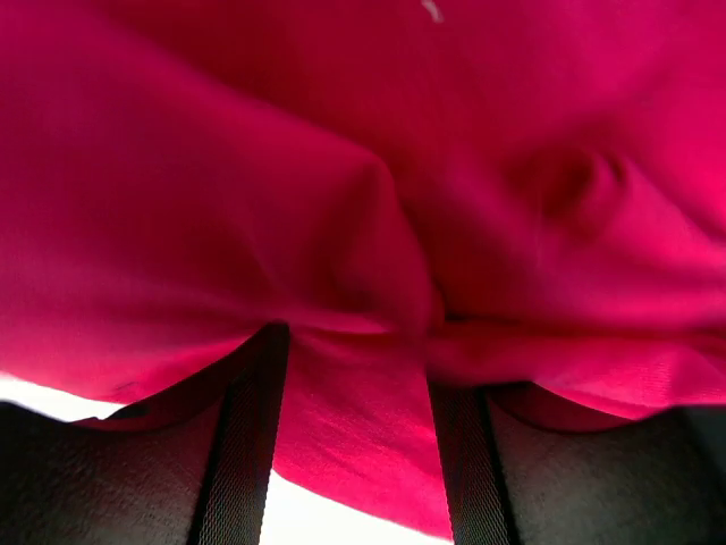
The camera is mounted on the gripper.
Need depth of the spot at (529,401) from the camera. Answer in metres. Around 0.081 metres.
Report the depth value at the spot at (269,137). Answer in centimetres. Close to 10.4 centimetres.
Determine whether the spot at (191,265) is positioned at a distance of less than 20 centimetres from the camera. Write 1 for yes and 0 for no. 1
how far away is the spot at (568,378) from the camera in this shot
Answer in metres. Estimated at 0.115 metres.
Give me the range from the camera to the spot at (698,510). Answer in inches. Around 1.3 inches.
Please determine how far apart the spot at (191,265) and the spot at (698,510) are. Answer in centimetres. Estimated: 11.1 centimetres.
